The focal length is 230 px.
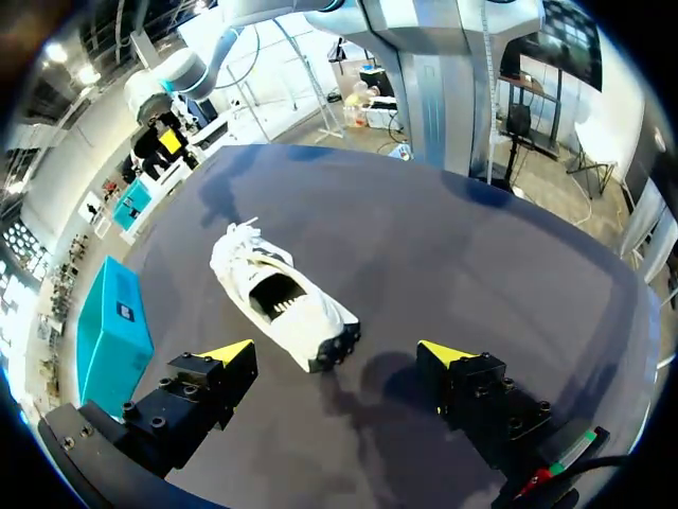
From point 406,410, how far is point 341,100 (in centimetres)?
363.3

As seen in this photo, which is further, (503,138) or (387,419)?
(503,138)

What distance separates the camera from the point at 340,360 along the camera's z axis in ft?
0.826

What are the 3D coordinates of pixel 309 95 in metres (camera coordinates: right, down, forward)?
(-0.411, -2.461, 2.700)

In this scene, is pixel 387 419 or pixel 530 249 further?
pixel 530 249

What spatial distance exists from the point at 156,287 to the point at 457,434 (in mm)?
687

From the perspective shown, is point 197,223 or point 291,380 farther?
point 197,223

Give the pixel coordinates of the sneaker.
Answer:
(280, 301)

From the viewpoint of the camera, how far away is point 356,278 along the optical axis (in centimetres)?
30.9

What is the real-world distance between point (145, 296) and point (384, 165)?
0.696 metres

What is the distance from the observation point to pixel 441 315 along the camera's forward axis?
9.78 inches

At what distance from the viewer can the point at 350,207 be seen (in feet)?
1.271

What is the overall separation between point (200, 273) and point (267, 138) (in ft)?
7.723

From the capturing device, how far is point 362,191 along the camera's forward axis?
40.1 cm

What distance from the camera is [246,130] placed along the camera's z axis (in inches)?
108.91

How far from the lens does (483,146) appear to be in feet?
1.935

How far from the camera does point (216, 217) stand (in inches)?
19.99

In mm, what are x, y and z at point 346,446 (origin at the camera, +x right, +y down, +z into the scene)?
(11, 216, 192)
